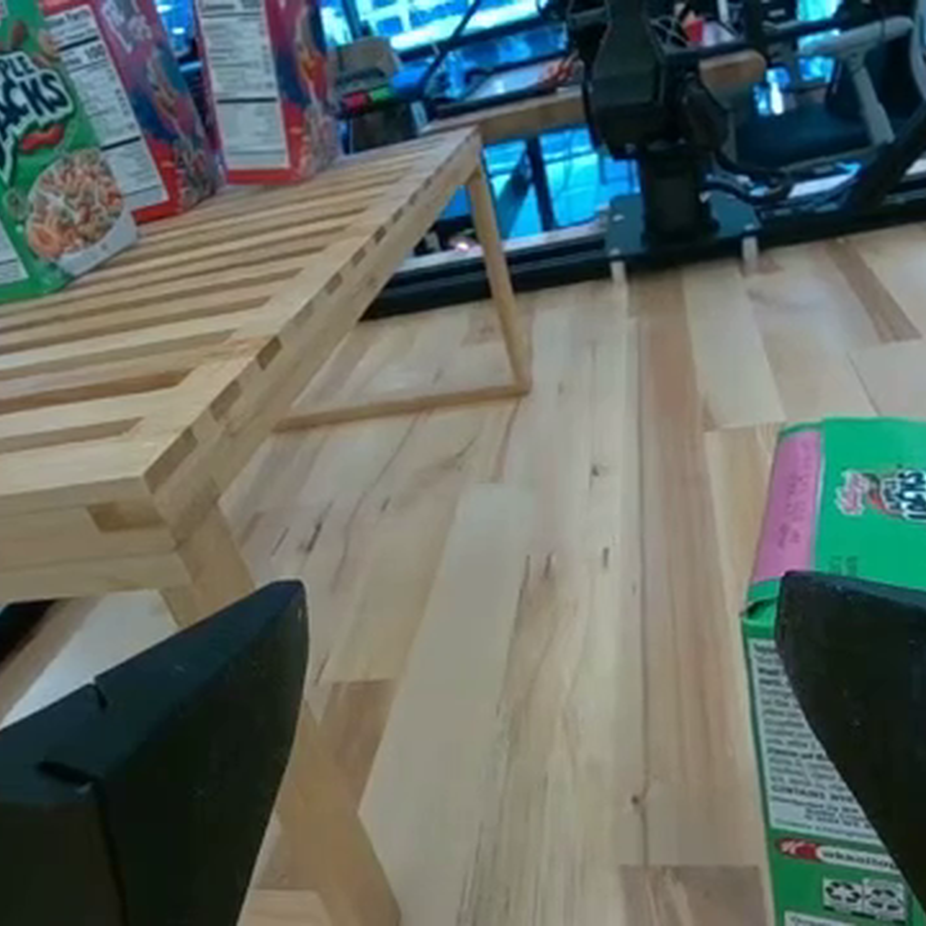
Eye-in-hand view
**The red cereal box at (127, 75): does the gripper go up or down in its camera picture to point straight at it?**
up

**What's the remaining forward stroke to the red cereal box at (127, 75)? Give it in inches. Roughly is fine. Digits only.**
15

**Is the red cereal box at (127, 75) on the left or right of the gripper as seen in the photo?**
left

